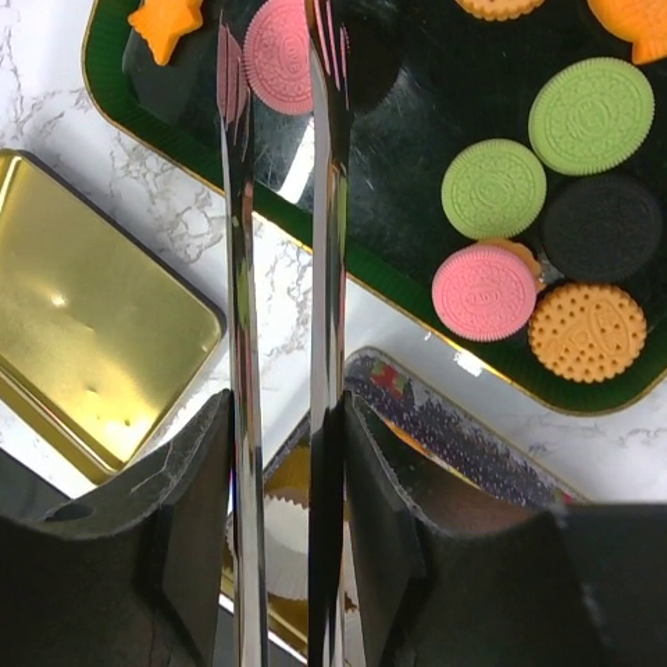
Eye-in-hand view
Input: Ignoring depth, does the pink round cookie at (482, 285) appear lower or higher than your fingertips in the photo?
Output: higher
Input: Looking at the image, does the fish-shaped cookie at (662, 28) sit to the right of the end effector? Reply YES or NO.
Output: YES
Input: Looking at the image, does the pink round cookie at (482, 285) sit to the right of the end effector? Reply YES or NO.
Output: YES
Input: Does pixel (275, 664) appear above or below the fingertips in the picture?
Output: below
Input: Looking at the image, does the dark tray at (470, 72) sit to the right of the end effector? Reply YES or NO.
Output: YES
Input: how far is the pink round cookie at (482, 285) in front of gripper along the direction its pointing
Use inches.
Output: 3.6 in
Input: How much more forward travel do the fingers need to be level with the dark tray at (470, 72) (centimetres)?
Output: 15.9 cm
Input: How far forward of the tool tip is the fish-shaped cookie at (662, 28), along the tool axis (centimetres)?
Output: 13.4 cm
